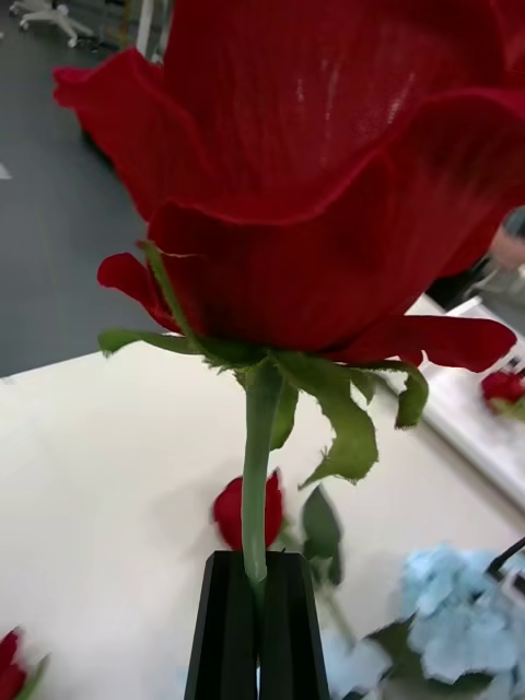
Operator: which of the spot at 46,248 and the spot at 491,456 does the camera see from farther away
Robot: the spot at 46,248
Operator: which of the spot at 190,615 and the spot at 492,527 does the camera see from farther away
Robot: the spot at 492,527
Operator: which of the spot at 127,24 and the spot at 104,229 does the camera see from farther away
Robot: the spot at 127,24
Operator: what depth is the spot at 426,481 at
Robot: ~587 mm
